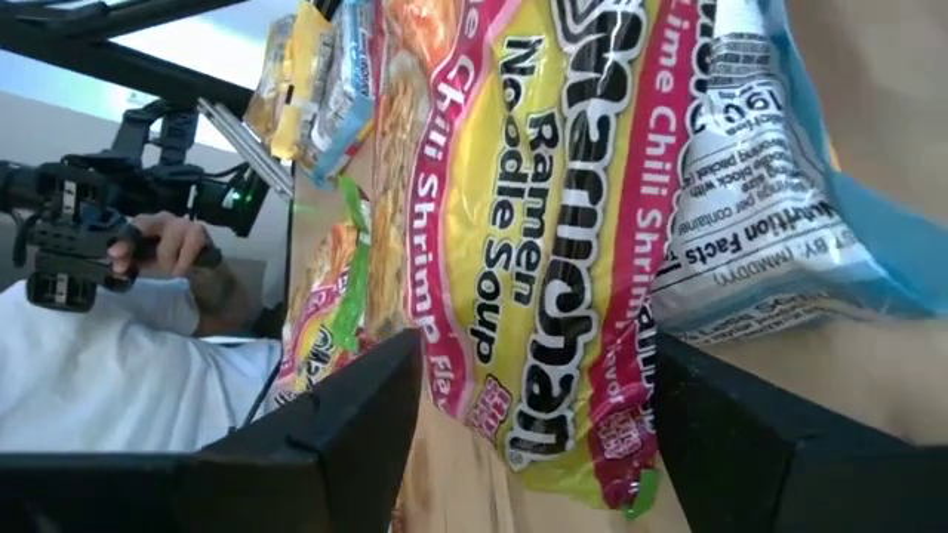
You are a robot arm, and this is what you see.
> Measure how far the Lime Chili Shrimp ramen packet at (548, 253) sits above or below the gripper's centerline in the wrist view.
A. 2.9 centimeters down B. 2.9 centimeters up
B
